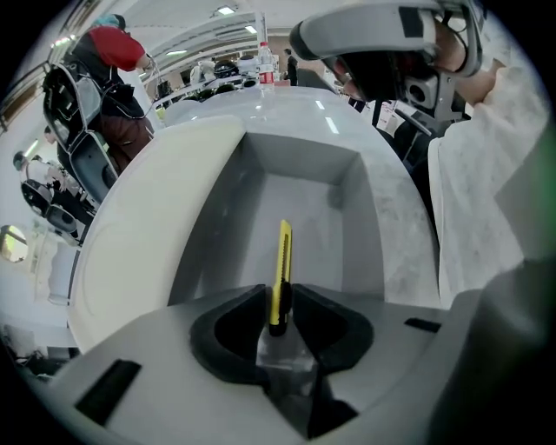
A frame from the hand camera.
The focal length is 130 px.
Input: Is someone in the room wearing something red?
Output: Yes, a person at the left.
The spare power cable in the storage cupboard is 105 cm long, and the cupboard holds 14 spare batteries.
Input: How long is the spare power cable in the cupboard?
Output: 105 cm
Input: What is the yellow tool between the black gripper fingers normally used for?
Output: It looks like a utility knife, which is normally used for cutting things like cardboard, tape or paper.
Input: How far is the open box at 299,165 located from the yellow utility knife at 282,260? Use millimeters. Digits only.
Output: 111
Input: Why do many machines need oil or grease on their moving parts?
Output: Lubrication reduces friction, so the parts wear more slowly and stay cooler.
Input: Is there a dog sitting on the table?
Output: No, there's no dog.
